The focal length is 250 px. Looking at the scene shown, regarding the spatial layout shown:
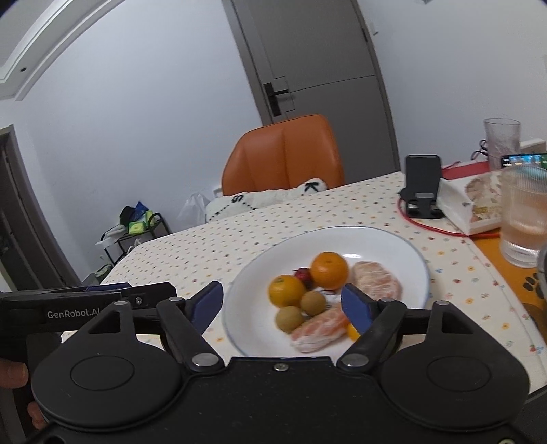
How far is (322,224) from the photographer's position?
425mm

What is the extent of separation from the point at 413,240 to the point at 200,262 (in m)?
0.350

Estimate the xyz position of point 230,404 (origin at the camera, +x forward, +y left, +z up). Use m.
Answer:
(0.042, 0.010, -0.037)

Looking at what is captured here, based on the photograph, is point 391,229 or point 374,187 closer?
point 391,229

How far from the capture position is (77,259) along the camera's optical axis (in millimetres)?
2200

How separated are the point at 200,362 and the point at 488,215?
345 millimetres

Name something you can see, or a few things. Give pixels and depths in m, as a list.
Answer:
- dark red fruit (303, 275): 0.281 m
- white plate (383, 239): 0.277 m

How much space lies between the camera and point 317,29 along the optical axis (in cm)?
132.0

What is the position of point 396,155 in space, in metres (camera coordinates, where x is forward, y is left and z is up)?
(1.680, -0.839, 0.515)

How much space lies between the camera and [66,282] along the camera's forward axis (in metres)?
2.088

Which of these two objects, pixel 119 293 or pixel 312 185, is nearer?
pixel 119 293

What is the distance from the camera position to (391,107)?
58.55 inches

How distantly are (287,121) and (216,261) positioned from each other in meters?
0.639

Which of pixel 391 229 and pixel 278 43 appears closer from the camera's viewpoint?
pixel 391 229

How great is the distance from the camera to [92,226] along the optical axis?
6.604 ft

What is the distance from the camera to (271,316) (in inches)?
10.41

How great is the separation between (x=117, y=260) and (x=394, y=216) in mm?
2342

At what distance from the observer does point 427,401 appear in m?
0.037
